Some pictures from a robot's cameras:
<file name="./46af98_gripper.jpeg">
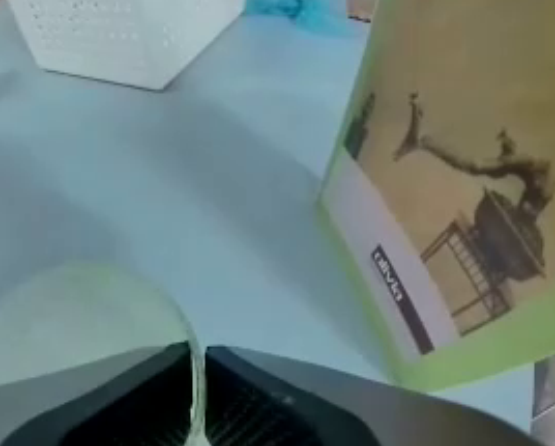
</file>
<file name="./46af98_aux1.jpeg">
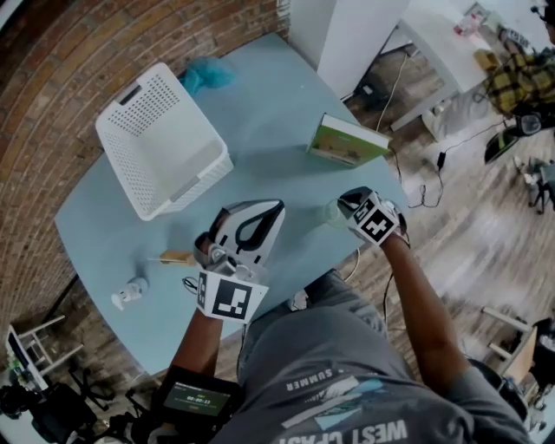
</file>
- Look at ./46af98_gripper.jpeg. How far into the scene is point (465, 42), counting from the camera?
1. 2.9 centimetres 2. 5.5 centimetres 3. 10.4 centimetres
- 3
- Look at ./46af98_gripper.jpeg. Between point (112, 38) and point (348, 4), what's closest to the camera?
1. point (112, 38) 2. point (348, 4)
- 1
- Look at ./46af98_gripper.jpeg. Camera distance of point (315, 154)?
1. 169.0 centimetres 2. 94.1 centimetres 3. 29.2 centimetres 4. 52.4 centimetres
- 3
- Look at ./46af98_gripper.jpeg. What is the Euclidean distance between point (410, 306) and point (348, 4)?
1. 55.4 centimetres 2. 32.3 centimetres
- 1
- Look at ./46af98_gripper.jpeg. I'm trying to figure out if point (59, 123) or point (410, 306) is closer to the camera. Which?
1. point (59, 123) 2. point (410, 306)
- 2
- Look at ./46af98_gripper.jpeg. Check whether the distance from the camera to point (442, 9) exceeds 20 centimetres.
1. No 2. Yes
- 1
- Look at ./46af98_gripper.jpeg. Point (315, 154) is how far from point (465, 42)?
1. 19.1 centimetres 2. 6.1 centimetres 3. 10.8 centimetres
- 1
